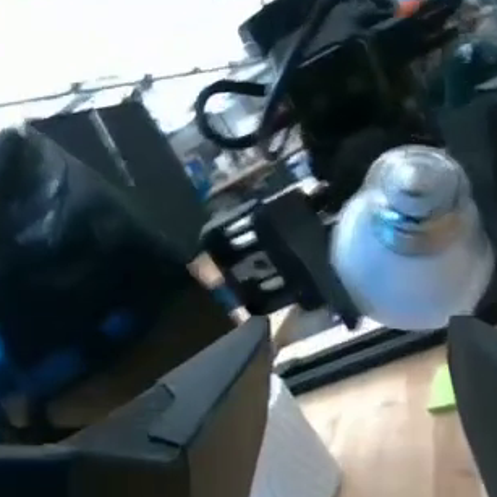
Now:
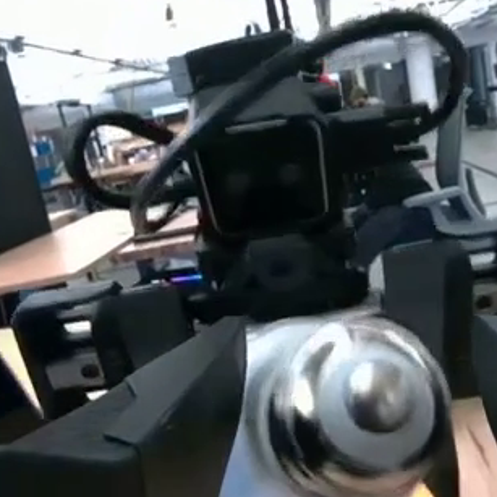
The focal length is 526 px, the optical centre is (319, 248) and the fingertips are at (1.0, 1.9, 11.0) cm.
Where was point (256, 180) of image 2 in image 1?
[332, 96]
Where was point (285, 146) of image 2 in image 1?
[344, 64]
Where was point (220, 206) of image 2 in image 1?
[313, 123]
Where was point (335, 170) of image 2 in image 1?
[390, 69]
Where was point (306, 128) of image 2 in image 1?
[356, 45]
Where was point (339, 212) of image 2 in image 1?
[401, 100]
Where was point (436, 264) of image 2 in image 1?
[478, 115]
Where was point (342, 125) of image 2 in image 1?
[382, 33]
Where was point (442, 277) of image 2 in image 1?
[486, 123]
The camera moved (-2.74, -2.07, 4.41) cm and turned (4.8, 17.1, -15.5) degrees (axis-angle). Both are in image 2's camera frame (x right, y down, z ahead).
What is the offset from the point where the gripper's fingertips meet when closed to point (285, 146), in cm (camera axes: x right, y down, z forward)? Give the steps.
Same point in image 1: (344, 64)
Lens distortion: small
Corrected for the turn = (344, 64) rotated by (-4.8, -17.1, 15.5) degrees = (230, 101)
Parallax in x = 230 - 285 = -55 px
Pixels from centre = 230 - 319 = -89 px
Depth = (focal length * move right - pixels from centre * move ahead) / parallax = (526 * (-2.74) - (-89) * 4.41) / (-55) = (-1441.24 - (-392.49)) / (-55) = -1048.75 / (-55) = 19.1 cm
Right of the camera = (x - centre x) * depth / focal length = (285 - 319) * 19.1 / 526 = -1.2 cm
Down from the camera = (y - centre y) * depth / focal length = (146 - 248) * 19.1 / 526 = -3.7 cm
Offset = (right, down, depth) - fingertips = (-1.2, -3.7, 19.1) - (1.0, 1.9, 11.0) = (-2.2, -5.6, 8.1) cm
Between the fingers? no
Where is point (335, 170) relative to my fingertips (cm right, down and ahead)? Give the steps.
Same point in image 1: (390, 69)
Lens distortion: small
Corrected for the turn = (390, 69) rotated by (-4.8, -17.1, 15.5) degrees = (272, 122)
Parallax in x = 272 - 335 = -63 px
Pixels from centre = 272 - 319 = -47 px
Depth = (focal length * move right - pixels from centre * move ahead) / parallax = (526 * (-2.74) - (-47) * 4.41) / (-63) = (-1441.24 - (-207.27)) / (-63) = -1233.97 / (-63) = 19.6 cm
Right of the camera = (x - centre x) * depth / focal length = (335 - 319) * 19.6 / 526 = 0.6 cm
Down from the camera = (y - centre y) * depth / focal length = (170 - 248) * 19.6 / 526 = -2.9 cm
Offset = (right, down, depth) - fingertips = (0.6, -2.9, 19.6) - (1.0, 1.9, 11.0) = (-0.4, -4.8, 8.6) cm
Between the fingers? no
